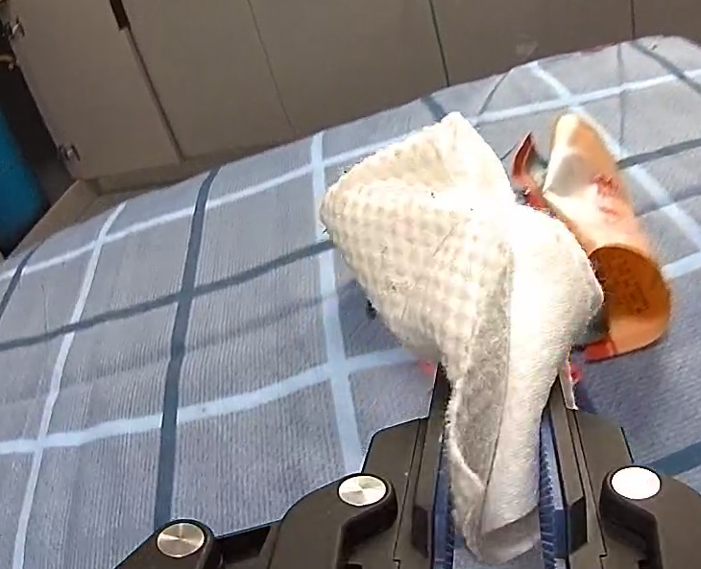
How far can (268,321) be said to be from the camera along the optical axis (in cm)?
35.0

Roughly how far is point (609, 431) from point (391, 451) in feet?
0.116

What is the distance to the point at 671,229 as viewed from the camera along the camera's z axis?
300 mm

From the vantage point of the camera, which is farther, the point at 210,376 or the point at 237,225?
the point at 237,225

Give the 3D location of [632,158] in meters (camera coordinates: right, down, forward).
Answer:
(0.186, -0.083, 0.356)

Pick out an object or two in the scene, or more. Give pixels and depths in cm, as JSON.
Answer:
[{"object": "orange snack bag", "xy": [609, 252], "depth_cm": 23.3}, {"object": "checked tablecloth", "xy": [111, 367], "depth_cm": 36.7}, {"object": "crumpled white paper towel", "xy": [464, 291], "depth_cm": 10.8}]

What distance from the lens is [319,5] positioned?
4.020 feet

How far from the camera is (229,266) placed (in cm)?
40.6

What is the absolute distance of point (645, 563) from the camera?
63 millimetres

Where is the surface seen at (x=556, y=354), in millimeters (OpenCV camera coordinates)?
(36, 13, 100)

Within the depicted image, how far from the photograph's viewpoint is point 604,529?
7.0 cm

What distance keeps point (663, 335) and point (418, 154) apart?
0.604ft

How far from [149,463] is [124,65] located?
4.786ft

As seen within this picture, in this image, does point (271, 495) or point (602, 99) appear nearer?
point (271, 495)

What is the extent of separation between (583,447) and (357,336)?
9.10 inches

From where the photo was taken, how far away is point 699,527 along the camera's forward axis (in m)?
0.061

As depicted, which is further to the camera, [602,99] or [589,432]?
[602,99]

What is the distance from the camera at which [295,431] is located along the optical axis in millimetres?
284
